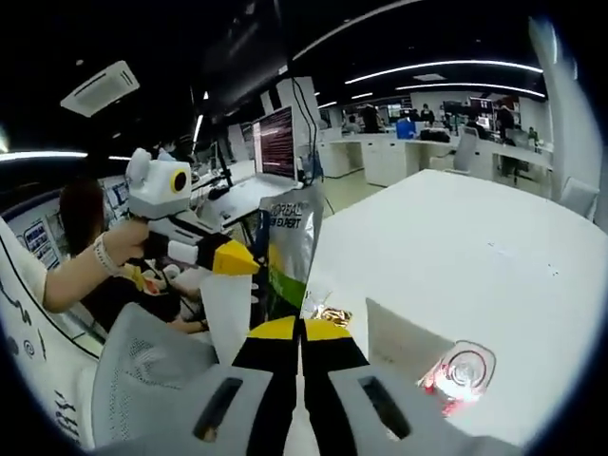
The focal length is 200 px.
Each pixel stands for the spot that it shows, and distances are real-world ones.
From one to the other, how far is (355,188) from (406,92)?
12.220 ft

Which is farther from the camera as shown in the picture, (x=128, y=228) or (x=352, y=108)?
(x=352, y=108)

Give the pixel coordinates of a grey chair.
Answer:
(142, 371)

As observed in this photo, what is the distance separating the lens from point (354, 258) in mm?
432

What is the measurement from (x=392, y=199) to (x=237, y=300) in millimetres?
594

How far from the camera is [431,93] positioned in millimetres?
3325

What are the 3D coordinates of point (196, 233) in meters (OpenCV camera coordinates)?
(-0.129, 0.005, 0.224)

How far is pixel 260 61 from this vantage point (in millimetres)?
364

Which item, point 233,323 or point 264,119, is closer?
point 233,323

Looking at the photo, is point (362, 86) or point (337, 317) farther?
point (362, 86)

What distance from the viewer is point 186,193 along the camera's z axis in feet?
0.714

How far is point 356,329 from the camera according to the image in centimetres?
27.5

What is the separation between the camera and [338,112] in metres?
4.486

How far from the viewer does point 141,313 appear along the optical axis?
20.4cm

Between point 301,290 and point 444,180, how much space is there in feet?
2.998

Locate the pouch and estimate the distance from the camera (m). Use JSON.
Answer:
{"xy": [290, 246], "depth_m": 0.135}

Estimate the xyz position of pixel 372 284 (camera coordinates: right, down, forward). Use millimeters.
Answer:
(134, 105, 352)

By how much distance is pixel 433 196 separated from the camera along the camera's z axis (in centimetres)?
61.0

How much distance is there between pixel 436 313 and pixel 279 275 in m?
0.274
